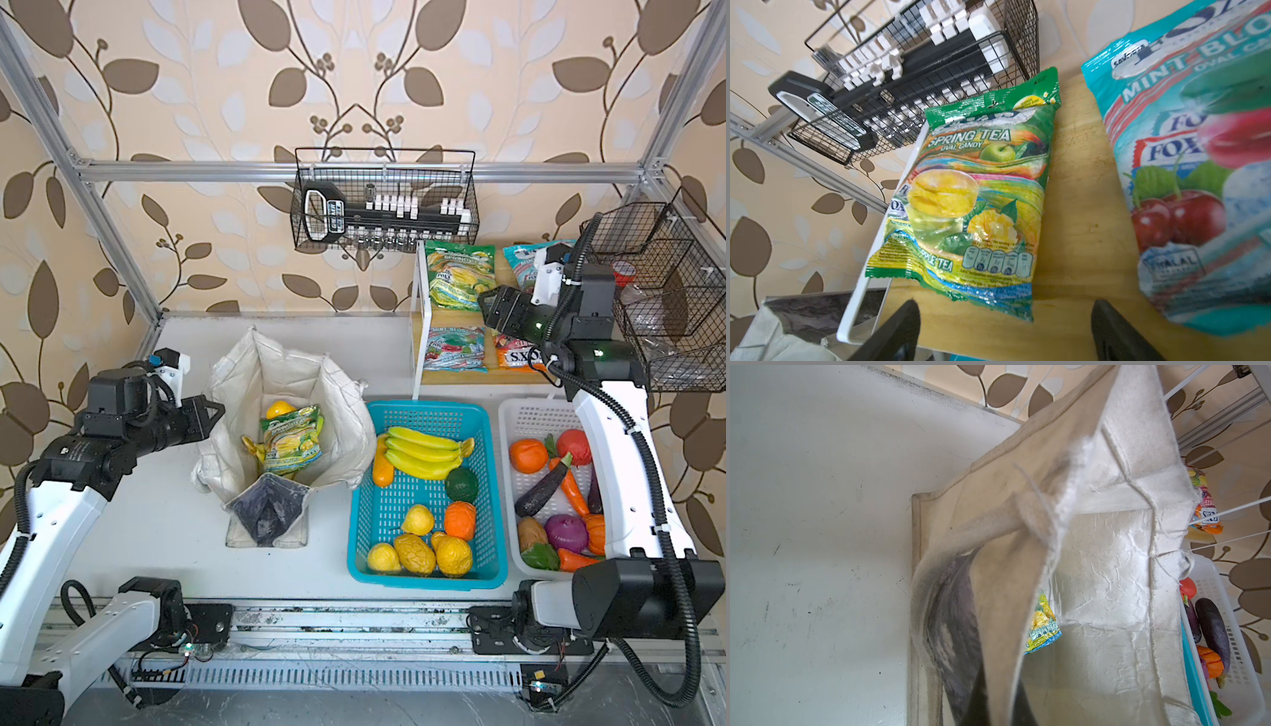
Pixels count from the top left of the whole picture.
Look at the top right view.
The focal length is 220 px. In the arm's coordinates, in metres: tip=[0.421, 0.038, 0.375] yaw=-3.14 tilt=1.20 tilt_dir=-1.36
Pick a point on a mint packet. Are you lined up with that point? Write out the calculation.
Mint packet: at (1216, 184)
Spot straight below the gripper: (1020, 319)
Offset right in the image: about 0.086 m
Offset up in the image: about 0.027 m
Image right, in the arm's axes = (cos(yaw), sin(yaw)) = (cos(-3.14), sin(-3.14)) = (-1.000, -0.002)
Image up, in the arm's axes = (-sin(yaw), cos(yaw)) = (0.002, -1.000)
Move = offset right * image right + offset up * image up = 0.086 * (-1.000, -0.002) + 0.027 * (0.002, -1.000) = (-0.086, -0.027) m
New position = tip + move = (0.421, 0.038) + (-0.086, -0.027) = (0.335, 0.011) m
Length of the move = sqrt((-0.086)^2 + (-0.027)^2) = 0.090 m
Lined up (within 0.02 m)? 0.090 >= 0.02, so no
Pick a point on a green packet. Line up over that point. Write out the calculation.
Green packet: at (976, 198)
Spot straight below the gripper: (1020, 319)
Offset right in the image: about -0.018 m
Offset up in the image: about 0.060 m
Image right, in the arm's axes = (cos(yaw), sin(yaw)) = (cos(-3.14), sin(-3.14)) = (-1.000, -0.002)
Image up, in the arm's axes = (-sin(yaw), cos(yaw)) = (0.002, -1.000)
Move = offset right * image right + offset up * image up = -0.018 * (-1.000, -0.002) + 0.060 * (0.002, -1.000) = (0.018, -0.060) m
New position = tip + move = (0.421, 0.038) + (0.018, -0.060) = (0.439, -0.022) m
Length of the move = sqrt(0.018^2 + (-0.060)^2) = 0.063 m
Already lined up (within 0.02 m)? 0.063 >= 0.02, so no
